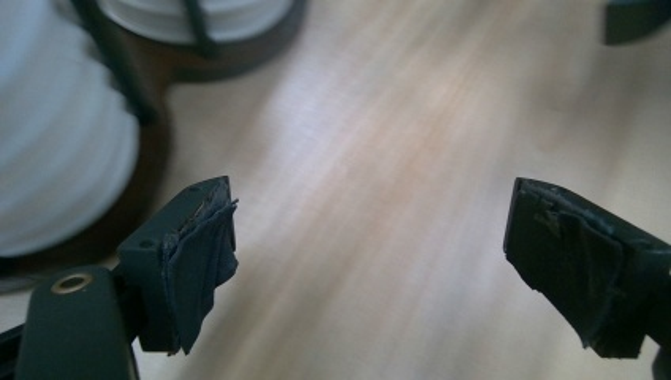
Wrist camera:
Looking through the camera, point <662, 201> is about 187 millimeters away.
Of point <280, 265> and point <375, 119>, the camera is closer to point <280, 265>.
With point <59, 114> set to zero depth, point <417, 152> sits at 83 millimeters.
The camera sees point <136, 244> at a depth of 65 millimeters.
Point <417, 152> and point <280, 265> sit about 82 millimeters from each other.
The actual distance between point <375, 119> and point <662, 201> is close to 168 millimeters.
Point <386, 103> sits 168 millimeters from the camera.
